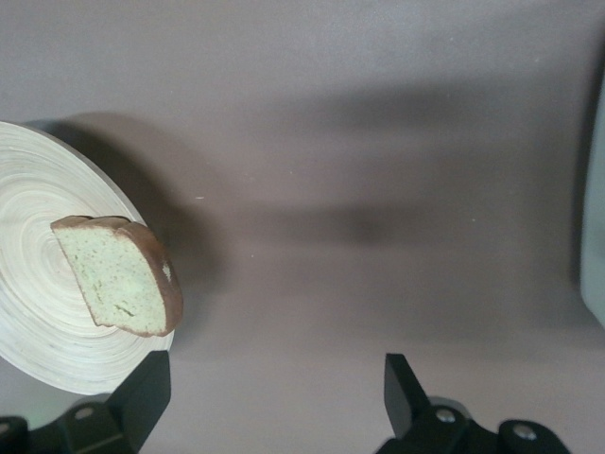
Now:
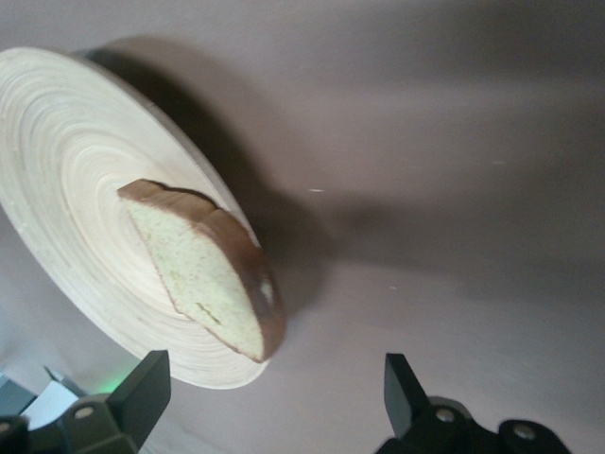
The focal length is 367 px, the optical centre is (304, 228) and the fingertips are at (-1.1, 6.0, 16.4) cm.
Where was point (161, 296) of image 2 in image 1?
[75, 319]
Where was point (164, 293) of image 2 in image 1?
[83, 312]
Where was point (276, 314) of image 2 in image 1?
[174, 289]
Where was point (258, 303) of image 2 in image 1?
[160, 280]
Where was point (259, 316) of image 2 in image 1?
[162, 289]
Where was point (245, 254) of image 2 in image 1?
[151, 246]
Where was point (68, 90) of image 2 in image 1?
[14, 149]
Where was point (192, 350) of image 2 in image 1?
[103, 364]
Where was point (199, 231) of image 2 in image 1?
[119, 233]
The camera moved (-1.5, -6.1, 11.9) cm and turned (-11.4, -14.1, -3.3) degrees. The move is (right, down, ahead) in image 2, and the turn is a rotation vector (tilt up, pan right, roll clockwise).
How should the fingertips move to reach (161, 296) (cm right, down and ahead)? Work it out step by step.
In image 1: (75, 319)
Lens distortion: small
With the camera's turn undone = (75, 319) rotated by (11.4, 14.1, 3.3) degrees = (187, 229)
Disparity in y = 229 − 296 = -67 px
Pixels from centre = 229 − 228 = 1 px
Depth = (focal length × move down − pixels from centre × move ahead) ÷ disparity = (367 × (-6.1) − 1 × 11.9) ÷ (-67) = (-2238.7 − 11.9) ÷ (-67) = -2250.6 ÷ (-67) = 33.6 cm
Right of the camera = (x − centre x) × depth ÷ focal length = (161 − 304) × 33.6 ÷ 367 = -13.1 cm
Down from the camera = (y − centre y) × depth ÷ focal length = (296 − 228) × 33.6 ÷ 367 = 6.2 cm
Offset = (right, down, depth) − fingertips = (-13.1, 6.2, 33.6) − (-1.1, 6.0, 16.4) = (-12.0, 0.2, 17.2) cm
Between the fingers? no
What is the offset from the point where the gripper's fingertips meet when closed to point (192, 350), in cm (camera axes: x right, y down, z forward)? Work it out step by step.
In image 1: (103, 364)
Lens distortion: small
With the camera's turn undone = (103, 364) rotated by (11.4, 14.1, 3.3) degrees = (210, 269)
Disparity in y = 269 − 350 = -81 px
Pixels from centre = 269 − 228 = 41 px
Depth = (focal length × move down − pixels from centre × move ahead) ÷ disparity = (367 × (-6.1) − 41 × 11.9) ÷ (-81) = (-2238.7 − 487.9) ÷ (-81) = -2726.6 ÷ (-81) = 33.7 cm
Right of the camera ≈ -10.4 cm
Down from the camera ≈ 11.3 cm
Offset = (right, down, depth) − fingertips = (-10.4, 11.3, 33.7) − (-1.1, 6.0, 16.4) = (-9.3, 5.3, 17.3) cm
Between the fingers? no
